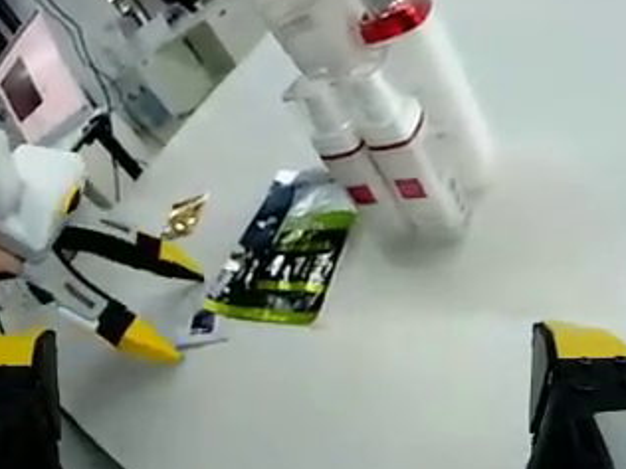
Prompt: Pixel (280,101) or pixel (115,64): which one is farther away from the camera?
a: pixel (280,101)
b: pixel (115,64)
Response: b: pixel (115,64)

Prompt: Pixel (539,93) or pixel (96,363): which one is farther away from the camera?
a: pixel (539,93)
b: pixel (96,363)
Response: b: pixel (96,363)

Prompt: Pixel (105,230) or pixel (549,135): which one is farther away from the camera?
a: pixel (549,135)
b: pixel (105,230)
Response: b: pixel (105,230)

